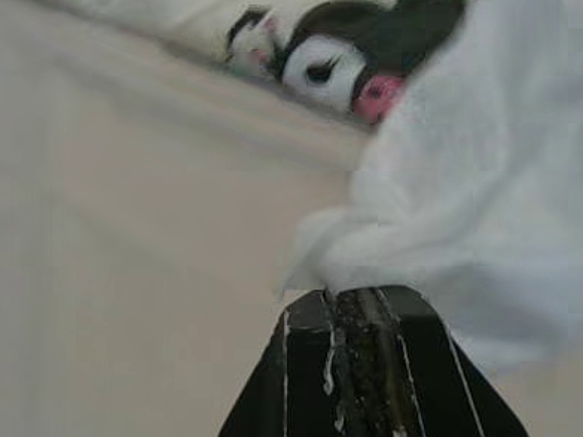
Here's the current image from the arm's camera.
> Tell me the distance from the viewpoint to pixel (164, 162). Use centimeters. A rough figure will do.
49 centimeters.
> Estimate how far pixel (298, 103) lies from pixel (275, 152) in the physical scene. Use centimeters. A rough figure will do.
5 centimeters.
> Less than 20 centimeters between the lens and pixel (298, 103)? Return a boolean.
False
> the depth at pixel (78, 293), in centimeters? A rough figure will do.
44 centimeters.
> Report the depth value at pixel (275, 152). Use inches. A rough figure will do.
19 inches.
